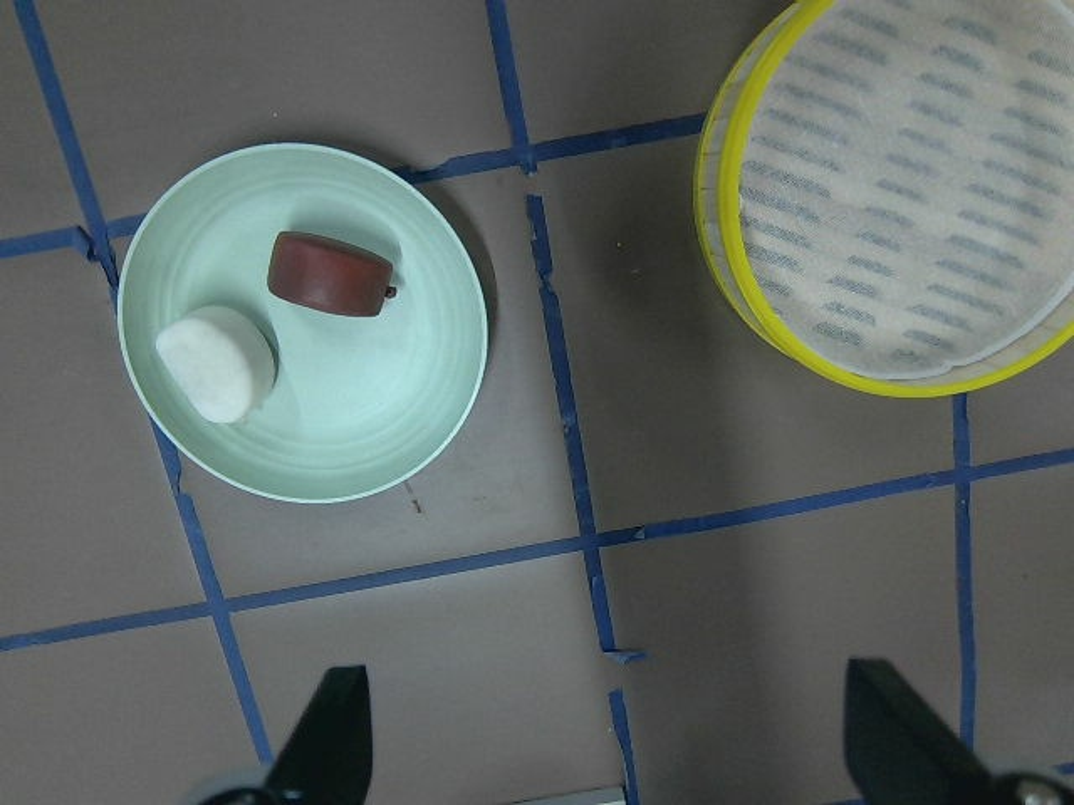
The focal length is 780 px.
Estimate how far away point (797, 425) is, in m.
0.480
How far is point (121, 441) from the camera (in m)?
0.467
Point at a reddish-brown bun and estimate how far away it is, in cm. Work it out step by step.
Pixel: (334, 272)
Edges: (270, 260), (395, 292)
Span in the image = √((395 - 270)² + (292 - 260)²) = 129 px
True span ≈ 6.7 cm
Depth = focal length · true span / span in the image = 780 · 6.7 / 129 = 40.5 cm
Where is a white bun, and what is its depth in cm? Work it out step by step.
Pixel: (218, 364)
Edges: (188, 314), (253, 410)
Span in the image = √((253 - 188)² + (410 - 314)²) = 116 px
True span ≈ 6.1 cm
Depth = focal length · true span / span in the image = 780 · 6.1 / 116 = 41.0 cm
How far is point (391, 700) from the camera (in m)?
0.521
